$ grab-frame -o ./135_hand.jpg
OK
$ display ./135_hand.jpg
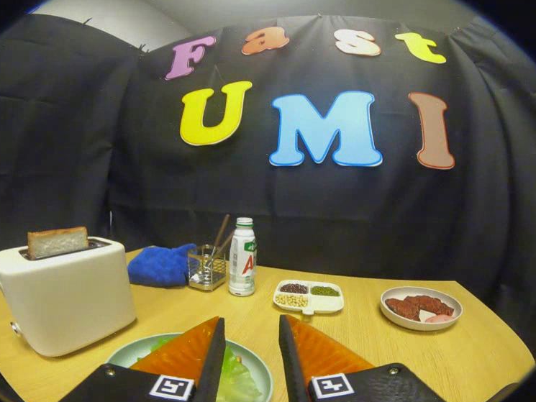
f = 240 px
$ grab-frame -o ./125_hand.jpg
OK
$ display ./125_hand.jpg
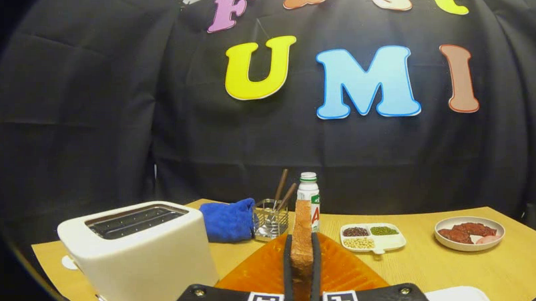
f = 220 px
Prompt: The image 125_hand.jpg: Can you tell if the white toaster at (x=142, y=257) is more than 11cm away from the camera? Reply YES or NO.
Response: YES

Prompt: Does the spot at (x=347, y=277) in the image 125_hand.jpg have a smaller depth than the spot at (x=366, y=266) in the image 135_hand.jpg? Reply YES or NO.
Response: YES

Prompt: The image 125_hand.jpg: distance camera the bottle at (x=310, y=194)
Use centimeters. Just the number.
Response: 47.9

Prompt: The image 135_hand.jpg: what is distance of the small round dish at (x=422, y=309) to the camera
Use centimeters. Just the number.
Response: 37.1

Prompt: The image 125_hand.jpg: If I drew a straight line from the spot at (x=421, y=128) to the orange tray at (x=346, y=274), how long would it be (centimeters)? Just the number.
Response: 69.5

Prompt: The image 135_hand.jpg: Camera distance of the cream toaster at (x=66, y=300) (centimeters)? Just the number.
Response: 18.9

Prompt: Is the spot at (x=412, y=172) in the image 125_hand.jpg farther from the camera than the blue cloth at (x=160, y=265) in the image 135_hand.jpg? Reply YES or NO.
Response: YES

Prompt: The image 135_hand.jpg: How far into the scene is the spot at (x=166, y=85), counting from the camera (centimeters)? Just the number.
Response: 93.7

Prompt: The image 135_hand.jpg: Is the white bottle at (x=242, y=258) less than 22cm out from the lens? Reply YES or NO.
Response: NO

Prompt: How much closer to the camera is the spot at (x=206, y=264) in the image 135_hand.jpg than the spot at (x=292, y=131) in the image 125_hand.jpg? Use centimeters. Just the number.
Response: 23.3

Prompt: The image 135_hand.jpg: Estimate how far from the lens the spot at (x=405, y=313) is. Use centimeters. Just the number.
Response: 36.0

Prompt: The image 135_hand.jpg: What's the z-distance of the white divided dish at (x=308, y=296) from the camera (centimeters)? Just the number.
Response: 48.1

